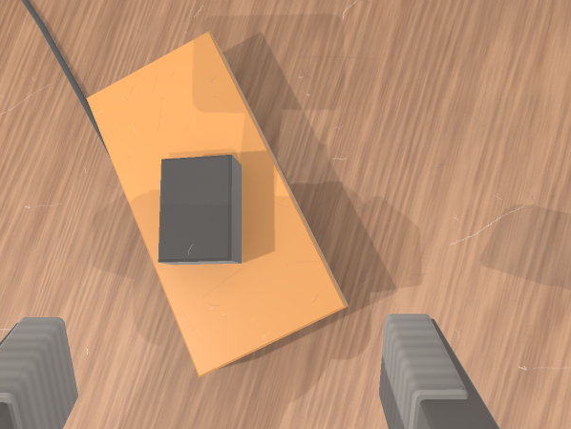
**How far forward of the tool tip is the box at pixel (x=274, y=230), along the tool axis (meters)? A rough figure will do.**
Roughly 0.11 m ahead of the tips.

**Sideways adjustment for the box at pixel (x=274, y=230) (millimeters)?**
11 mm to the right, approximately.

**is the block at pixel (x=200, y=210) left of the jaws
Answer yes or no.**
Yes

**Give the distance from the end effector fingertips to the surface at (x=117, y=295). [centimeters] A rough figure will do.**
About 16 cm.

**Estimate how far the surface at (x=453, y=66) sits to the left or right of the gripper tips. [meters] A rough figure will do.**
From here, 0.09 m to the right.

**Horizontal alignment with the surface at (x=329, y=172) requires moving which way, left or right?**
Right, judging by the image.

